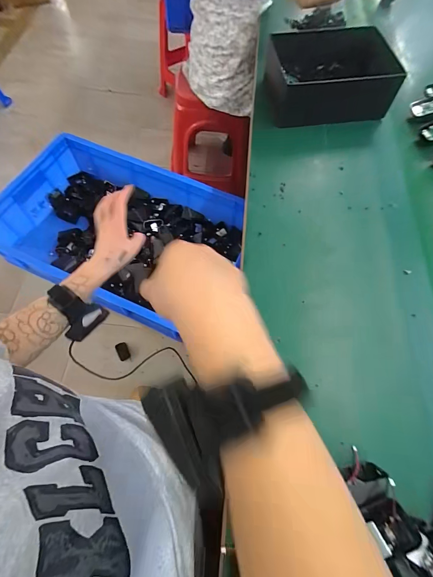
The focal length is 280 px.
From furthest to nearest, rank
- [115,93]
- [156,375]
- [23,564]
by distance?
[115,93] → [156,375] → [23,564]

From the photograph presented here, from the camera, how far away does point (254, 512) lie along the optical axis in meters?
0.130

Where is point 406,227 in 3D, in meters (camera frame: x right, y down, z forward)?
(0.339, -0.108, 0.501)

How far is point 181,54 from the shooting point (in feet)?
5.489

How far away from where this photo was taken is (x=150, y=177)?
812 millimetres

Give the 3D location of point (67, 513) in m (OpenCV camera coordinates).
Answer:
(-0.094, 0.142, 0.177)

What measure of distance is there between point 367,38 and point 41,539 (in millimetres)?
938

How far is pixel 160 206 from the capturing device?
874mm

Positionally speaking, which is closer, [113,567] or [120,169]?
[113,567]

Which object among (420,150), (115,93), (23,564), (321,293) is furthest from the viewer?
(115,93)

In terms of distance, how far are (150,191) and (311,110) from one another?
1.588 ft

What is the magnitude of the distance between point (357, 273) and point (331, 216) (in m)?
0.116

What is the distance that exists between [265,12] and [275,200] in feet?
2.273

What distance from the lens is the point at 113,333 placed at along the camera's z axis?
1.118 m

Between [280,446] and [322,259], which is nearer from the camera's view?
[280,446]

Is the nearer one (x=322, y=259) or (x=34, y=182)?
(x=322, y=259)

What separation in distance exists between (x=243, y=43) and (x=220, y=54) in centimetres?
7.7

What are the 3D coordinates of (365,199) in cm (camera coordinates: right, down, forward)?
(27.4, -16.4, 51.7)

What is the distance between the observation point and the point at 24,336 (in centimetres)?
41.2

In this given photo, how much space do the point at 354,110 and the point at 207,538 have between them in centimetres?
80.8

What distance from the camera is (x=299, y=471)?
0.134 metres

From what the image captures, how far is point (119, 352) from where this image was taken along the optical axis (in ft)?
3.606

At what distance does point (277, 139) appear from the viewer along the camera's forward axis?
598 millimetres
